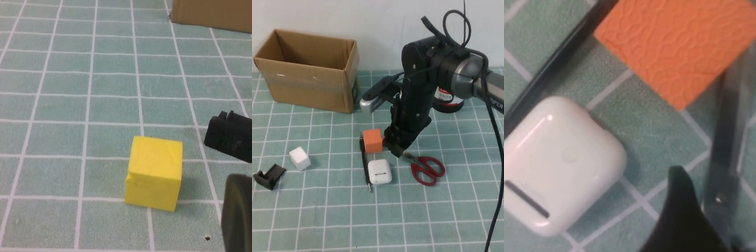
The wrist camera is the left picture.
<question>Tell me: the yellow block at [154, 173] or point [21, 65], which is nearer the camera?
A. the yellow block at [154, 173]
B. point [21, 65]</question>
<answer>A</answer>
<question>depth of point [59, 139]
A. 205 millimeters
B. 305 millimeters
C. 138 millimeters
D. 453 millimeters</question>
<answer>B</answer>
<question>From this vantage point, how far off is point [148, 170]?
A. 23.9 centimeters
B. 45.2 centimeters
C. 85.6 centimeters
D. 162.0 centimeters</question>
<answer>A</answer>
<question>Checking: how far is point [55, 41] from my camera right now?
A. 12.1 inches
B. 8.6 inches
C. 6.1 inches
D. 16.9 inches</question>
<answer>D</answer>
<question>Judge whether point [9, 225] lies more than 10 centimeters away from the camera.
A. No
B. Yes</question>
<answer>B</answer>
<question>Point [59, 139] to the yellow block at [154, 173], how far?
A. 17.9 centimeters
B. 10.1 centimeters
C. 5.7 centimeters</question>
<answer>B</answer>
